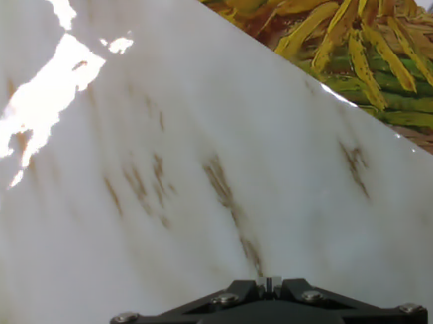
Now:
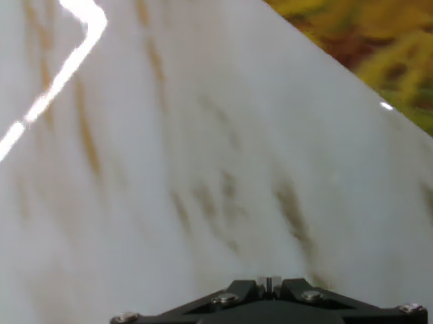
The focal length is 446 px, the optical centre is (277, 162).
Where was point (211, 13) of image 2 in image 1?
out of view
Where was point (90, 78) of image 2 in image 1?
out of view
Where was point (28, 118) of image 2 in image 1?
out of view
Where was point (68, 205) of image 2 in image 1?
out of view
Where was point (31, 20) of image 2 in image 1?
out of view
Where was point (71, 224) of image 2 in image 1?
out of view
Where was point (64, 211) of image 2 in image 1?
out of view
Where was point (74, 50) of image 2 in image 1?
out of view
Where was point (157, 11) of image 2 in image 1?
out of view
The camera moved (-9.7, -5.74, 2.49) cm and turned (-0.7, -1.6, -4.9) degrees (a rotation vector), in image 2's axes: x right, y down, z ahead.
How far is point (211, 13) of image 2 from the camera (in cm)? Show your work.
Match in image 1: out of view, so can't triangulate
Depth ~ 30.6 cm
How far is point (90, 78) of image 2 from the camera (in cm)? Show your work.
Match in image 1: out of view, so can't triangulate
Depth ~ 31.3 cm
